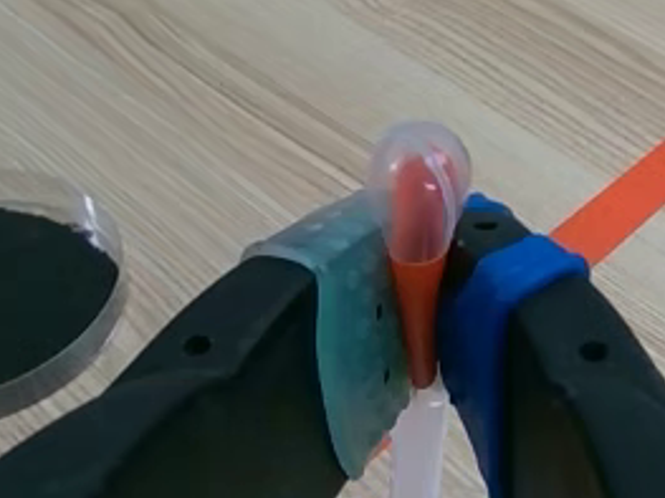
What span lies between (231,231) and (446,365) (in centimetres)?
22.9

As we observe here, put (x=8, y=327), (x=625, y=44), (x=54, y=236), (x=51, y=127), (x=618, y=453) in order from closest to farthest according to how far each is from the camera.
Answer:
(x=618, y=453) < (x=8, y=327) < (x=54, y=236) < (x=51, y=127) < (x=625, y=44)

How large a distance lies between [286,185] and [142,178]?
0.161 feet

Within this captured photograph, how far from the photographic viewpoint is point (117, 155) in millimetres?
365

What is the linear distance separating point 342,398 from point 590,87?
30.8 cm

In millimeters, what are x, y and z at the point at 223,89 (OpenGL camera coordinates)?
(-40, 61, -388)

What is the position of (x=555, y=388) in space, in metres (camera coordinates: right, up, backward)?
(0.018, -0.011, -0.079)

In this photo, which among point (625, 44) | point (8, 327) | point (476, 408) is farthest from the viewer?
point (625, 44)

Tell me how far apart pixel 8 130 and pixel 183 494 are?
32.1cm

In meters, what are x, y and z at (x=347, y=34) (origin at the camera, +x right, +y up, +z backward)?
(0.007, 0.088, -0.410)

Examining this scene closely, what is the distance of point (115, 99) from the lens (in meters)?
0.385

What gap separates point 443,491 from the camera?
0.268 m

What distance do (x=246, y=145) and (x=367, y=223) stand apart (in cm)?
26.7

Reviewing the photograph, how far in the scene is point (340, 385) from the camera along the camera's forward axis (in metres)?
0.103

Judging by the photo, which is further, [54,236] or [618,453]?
[54,236]

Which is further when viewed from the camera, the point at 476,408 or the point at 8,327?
the point at 8,327

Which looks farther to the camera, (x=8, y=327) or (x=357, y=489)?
(x=8, y=327)

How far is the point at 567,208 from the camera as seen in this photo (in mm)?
340

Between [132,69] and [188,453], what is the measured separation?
33.9 cm

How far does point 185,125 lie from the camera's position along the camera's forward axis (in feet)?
1.230

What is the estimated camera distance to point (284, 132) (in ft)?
1.214

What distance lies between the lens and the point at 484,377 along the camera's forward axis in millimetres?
100

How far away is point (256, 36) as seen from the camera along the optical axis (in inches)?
16.14
